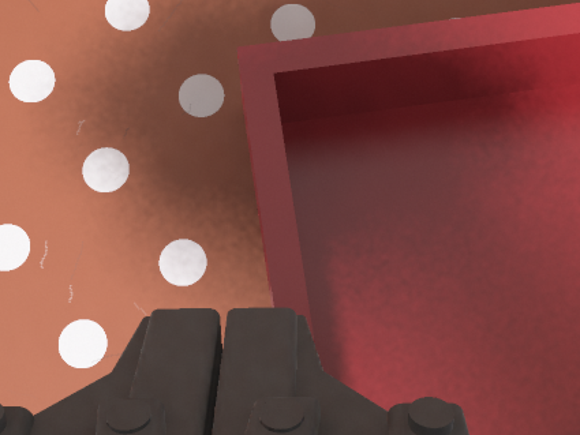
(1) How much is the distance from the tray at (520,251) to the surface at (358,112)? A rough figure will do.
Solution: ~5 cm
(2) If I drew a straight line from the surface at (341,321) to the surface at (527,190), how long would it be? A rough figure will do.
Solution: ~6 cm
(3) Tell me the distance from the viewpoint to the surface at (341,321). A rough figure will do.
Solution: ~19 cm
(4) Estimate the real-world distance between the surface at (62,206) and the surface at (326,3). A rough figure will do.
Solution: ~8 cm
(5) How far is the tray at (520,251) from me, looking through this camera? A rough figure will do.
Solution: ~19 cm
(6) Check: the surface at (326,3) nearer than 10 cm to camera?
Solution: No
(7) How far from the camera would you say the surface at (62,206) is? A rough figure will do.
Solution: ~20 cm
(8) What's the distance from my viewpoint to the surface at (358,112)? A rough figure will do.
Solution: ~20 cm
